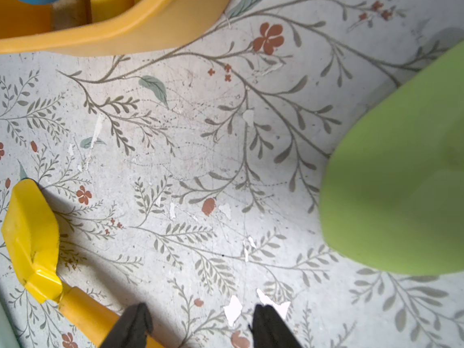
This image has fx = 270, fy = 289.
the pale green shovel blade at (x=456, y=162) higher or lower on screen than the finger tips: Higher.
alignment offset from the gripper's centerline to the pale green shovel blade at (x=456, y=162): 0.107 meters to the right, 0.037 meters up.
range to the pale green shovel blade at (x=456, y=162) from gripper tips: 0.121 meters.
